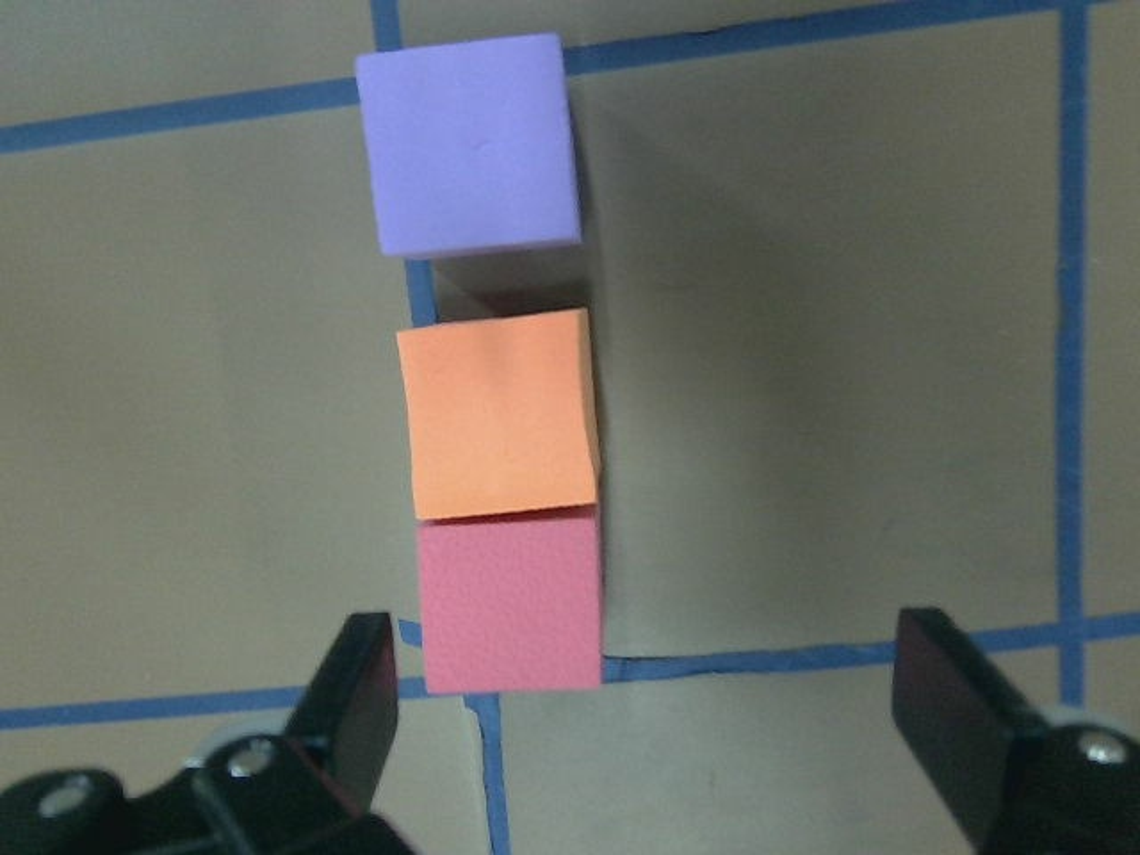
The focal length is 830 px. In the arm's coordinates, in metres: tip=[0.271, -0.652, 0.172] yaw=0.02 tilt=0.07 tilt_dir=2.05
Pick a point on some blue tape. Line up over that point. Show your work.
Blue tape: pixel (496, 784)
Where the gripper would land: (638, 463)
Gap right in the picture ≈ -0.062 m
Gap up in the picture ≈ -0.140 m
Picture right, in the arm's axes = (cos(yaw), sin(yaw)) = (cos(0.02), sin(0.02)) = (1.000, 0.020)
Picture up, in the arm's axes = (-sin(yaw), cos(yaw)) = (-0.020, 1.000)
Move = gap right × picture right + gap up × picture up = -0.062 × (1.000, 0.020) + (-0.140) × (-0.020, 1.000) = (-0.059, -0.141) m
New position = tip + move = (0.271, -0.652) + (-0.059, -0.141) = (0.212, -0.793) m
Length of the move = √((-0.059)² + (-0.141)²) = 0.153 m
Lined up already (within 0.02 m)? 0.153 ≥ 0.02, so no
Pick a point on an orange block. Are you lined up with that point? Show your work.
Orange block: pixel (501, 390)
Where the gripper would land: (638, 463)
Gap right in the picture ≈ -0.044 m
Gap up in the picture ≈ 0.035 m
Picture right, in the arm's axes = (cos(yaw), sin(yaw)) = (cos(0.02), sin(0.02)) = (1.000, 0.020)
Picture up, in the arm's axes = (-sin(yaw), cos(yaw)) = (-0.020, 1.000)
Move = gap right × picture right + gap up × picture up = -0.044 × (1.000, 0.020) + 0.035 × (-0.020, 1.000) = (-0.045, 0.034) m
New position = tip + move = (0.271, -0.652) + (-0.045, 0.034) = (0.226, -0.618) m
Length of the move = √((-0.045)² + 0.034²) = 0.056 m
Lined up (within 0.02 m)? 0.056 ≥ 0.02, so no
